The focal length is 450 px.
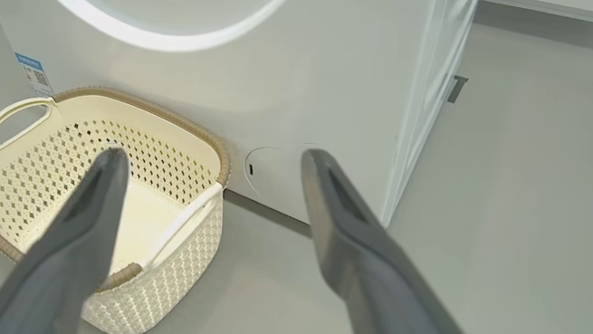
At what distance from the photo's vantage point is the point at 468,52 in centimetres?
96.8

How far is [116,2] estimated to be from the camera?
1.641 feet

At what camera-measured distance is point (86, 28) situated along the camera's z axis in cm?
52.5

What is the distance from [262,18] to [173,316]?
13.60 inches

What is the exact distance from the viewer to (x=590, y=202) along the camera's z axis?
0.70 metres

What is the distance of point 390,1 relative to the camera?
14.47 inches

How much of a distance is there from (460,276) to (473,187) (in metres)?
0.16

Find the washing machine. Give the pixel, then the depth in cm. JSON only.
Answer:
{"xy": [342, 23], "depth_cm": 39.4}

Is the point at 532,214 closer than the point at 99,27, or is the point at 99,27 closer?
the point at 99,27

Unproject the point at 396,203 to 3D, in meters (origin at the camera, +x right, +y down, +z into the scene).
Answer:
(0.117, 0.044, 0.597)

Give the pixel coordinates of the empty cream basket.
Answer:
(7, 223)

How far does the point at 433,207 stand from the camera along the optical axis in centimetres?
66.8

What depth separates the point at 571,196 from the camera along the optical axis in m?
0.70

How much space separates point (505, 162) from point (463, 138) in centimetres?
7.0

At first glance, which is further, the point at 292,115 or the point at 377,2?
the point at 292,115

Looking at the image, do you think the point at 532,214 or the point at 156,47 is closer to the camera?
the point at 156,47

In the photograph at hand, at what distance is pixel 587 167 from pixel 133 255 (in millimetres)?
658

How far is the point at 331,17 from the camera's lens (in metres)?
0.39

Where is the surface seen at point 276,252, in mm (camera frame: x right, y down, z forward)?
(-27, 109, 593)
